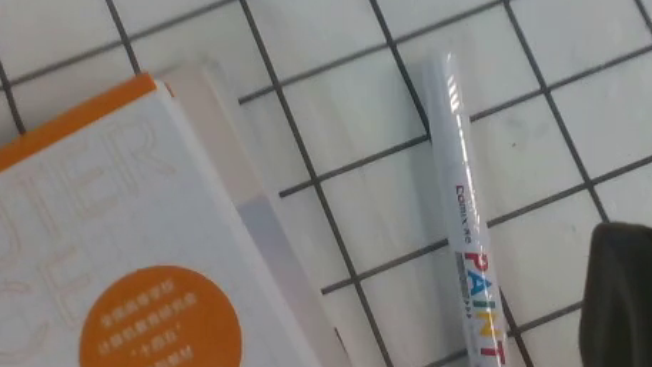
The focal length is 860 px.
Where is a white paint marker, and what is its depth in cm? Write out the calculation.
Pixel: (468, 257)
Edge pixels: (451, 250), (489, 244)
Span in pixels = sqrt((489 - 451)^2 + (250 - 244)^2) = 38 px
Actual span: about 1.4 cm
Depth = focal length * actual span / span in pixels = 860 * 1.4 / 38 = 31.7 cm
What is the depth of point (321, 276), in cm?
31.8
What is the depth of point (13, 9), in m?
0.339
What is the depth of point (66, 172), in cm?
28.2
